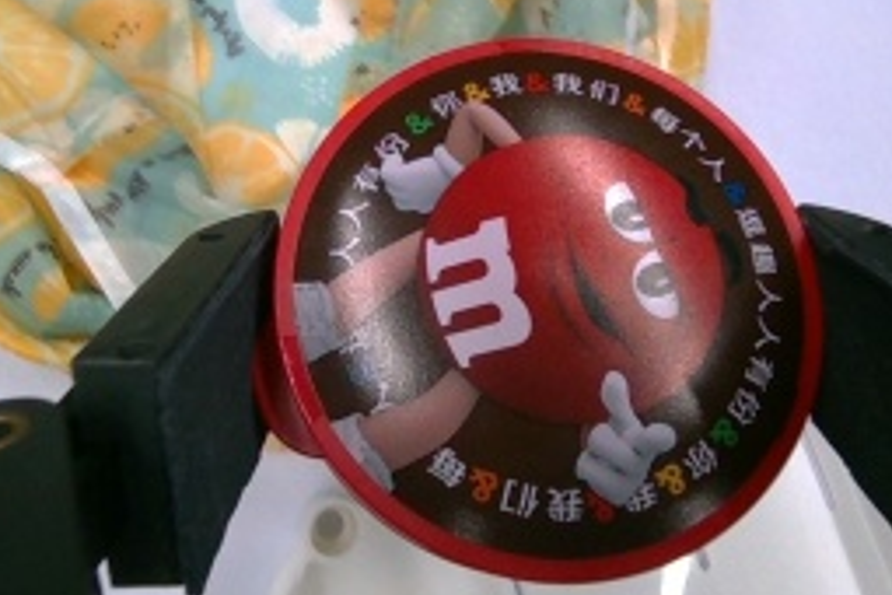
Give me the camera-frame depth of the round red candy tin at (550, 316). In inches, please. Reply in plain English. In camera coordinates, the round red candy tin at (550, 316) has a depth of 3.5 inches.
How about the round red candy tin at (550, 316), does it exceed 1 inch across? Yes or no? Yes.
